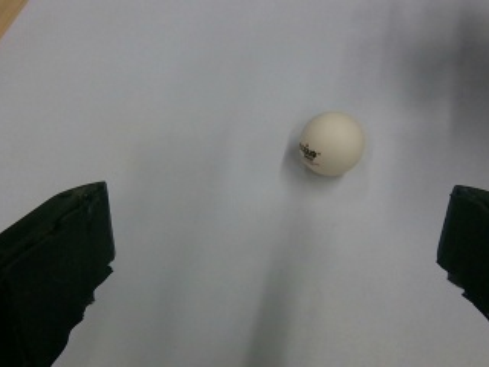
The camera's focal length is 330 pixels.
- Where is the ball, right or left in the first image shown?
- Right
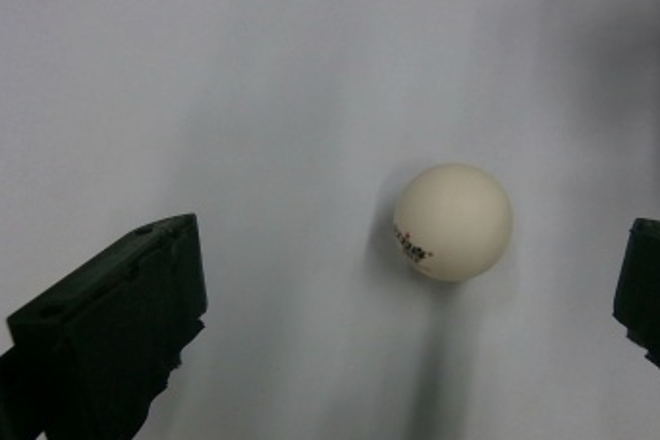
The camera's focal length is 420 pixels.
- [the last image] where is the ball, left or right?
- Right
